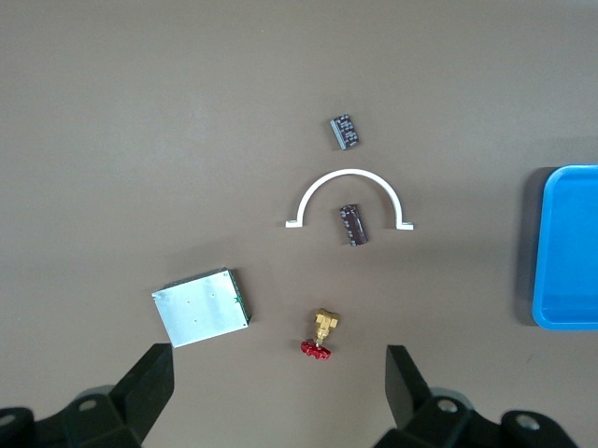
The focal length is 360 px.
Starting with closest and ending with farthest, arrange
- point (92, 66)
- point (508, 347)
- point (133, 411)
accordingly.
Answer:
point (133, 411) < point (92, 66) < point (508, 347)

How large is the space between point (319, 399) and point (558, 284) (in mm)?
451

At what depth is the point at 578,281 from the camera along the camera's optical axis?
23.44 inches

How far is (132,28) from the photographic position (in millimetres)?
539

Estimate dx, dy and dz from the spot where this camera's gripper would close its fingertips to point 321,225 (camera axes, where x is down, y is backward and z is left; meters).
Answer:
(-0.066, -0.422, -0.042)

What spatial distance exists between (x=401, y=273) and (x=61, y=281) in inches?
22.50

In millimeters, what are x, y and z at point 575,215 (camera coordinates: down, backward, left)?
(-21, -577, -439)

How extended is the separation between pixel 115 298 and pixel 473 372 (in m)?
0.63

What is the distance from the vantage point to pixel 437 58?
54.1cm

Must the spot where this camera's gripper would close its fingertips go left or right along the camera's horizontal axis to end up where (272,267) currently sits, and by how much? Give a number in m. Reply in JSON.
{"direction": "left", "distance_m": 0.039}

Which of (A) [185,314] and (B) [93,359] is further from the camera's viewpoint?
(B) [93,359]

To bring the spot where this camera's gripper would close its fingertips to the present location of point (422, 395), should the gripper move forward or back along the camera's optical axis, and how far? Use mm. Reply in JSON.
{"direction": "back", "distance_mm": 49}

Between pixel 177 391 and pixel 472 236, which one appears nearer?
pixel 472 236

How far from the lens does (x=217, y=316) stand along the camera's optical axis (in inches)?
22.68

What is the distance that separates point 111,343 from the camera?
626 millimetres

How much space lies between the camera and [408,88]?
54.9 cm

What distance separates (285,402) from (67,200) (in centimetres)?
50.3

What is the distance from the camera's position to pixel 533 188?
571 millimetres

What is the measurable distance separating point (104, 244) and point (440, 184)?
1.823 feet

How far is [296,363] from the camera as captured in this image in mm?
628

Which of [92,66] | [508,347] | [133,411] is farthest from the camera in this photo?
[508,347]

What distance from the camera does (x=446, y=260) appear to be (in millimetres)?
593

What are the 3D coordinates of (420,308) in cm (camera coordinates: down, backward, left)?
(13.6, -60.8, -19.8)

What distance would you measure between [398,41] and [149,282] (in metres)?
0.55

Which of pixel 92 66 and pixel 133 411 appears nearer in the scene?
pixel 133 411

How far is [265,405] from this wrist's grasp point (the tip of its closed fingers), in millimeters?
544

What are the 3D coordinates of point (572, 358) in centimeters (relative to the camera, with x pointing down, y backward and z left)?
(22.6, -61.9, -46.6)
